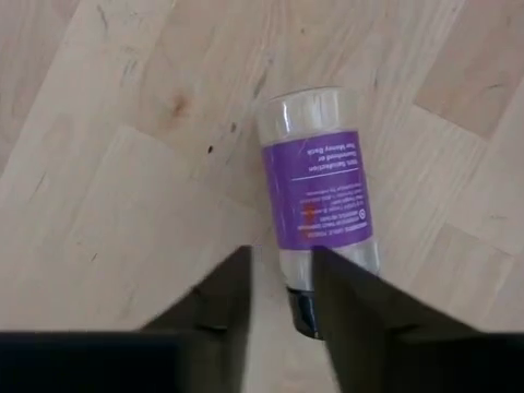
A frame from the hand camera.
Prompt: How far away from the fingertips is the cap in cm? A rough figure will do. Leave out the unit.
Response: 6

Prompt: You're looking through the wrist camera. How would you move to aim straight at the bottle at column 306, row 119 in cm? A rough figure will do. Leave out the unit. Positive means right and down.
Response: 1, -4

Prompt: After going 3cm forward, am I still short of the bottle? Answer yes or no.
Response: Yes

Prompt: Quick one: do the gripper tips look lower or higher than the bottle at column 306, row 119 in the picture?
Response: Lower

